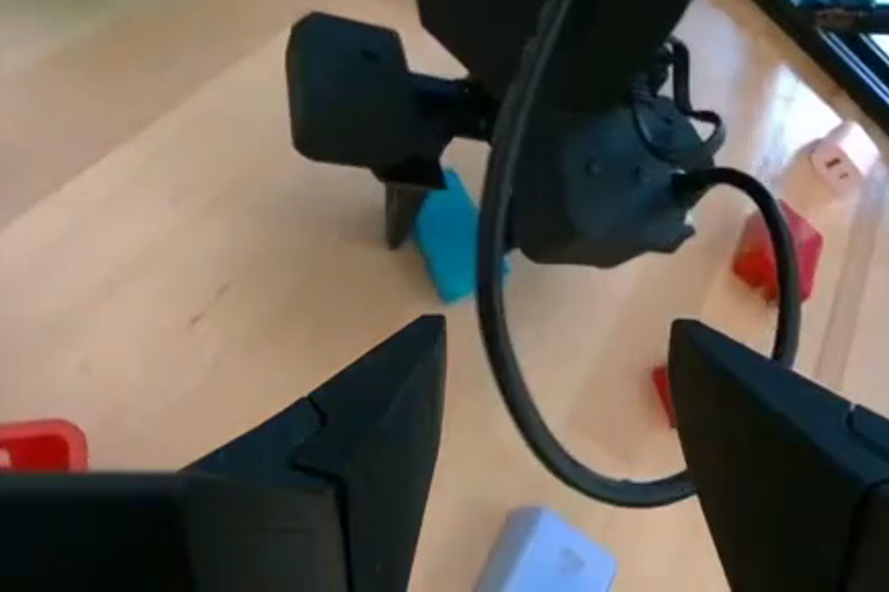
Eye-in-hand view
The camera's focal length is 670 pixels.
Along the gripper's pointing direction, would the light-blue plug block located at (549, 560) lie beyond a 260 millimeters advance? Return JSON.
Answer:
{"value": false}
